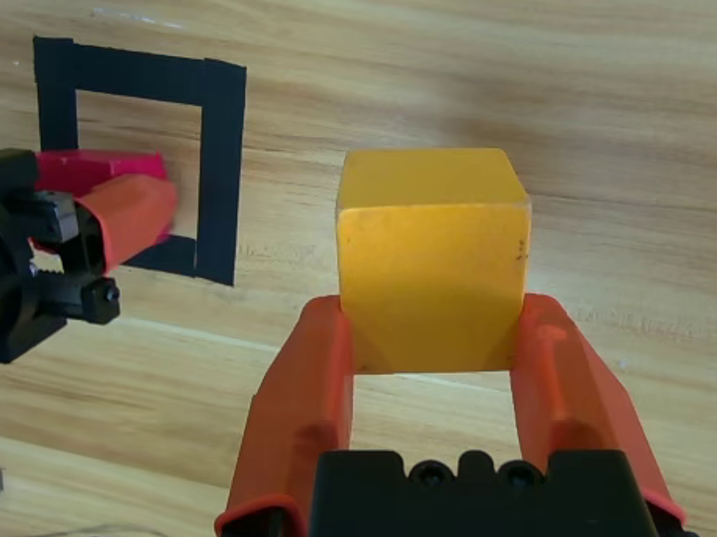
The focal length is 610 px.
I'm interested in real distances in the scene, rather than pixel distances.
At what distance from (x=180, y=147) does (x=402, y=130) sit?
10.4 centimetres

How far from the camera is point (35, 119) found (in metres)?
0.303

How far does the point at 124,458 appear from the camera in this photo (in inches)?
13.78

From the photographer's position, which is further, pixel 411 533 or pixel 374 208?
pixel 374 208

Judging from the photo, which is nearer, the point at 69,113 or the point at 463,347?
the point at 463,347

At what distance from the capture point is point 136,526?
0.363 metres

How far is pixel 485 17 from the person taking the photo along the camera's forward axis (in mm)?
244

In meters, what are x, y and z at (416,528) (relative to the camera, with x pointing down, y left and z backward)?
(0.031, -0.007, -0.071)

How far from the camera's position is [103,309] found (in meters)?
0.216

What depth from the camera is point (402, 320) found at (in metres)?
0.136

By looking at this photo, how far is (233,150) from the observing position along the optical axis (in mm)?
284

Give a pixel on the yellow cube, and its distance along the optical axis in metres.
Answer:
(433,259), 0.129 metres

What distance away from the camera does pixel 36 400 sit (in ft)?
1.154

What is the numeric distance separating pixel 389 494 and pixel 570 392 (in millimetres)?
44

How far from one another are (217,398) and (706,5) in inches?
11.21

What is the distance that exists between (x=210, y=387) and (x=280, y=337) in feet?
0.167

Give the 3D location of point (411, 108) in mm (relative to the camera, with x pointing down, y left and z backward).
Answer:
(-68, -23, -261)

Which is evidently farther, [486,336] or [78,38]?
[78,38]
